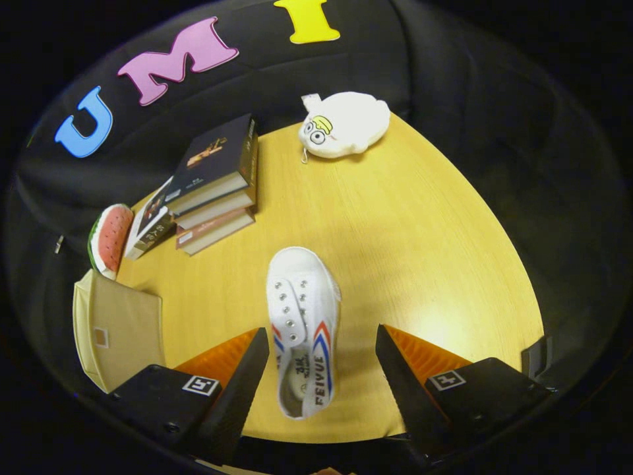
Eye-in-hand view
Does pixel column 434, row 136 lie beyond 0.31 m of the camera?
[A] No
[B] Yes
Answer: [B] Yes
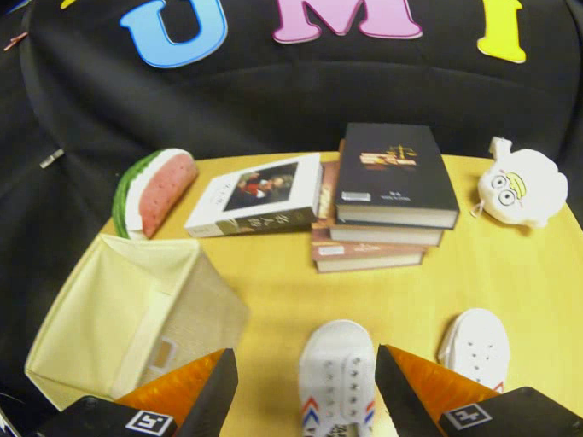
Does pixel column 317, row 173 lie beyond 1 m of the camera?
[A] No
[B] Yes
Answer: [A] No
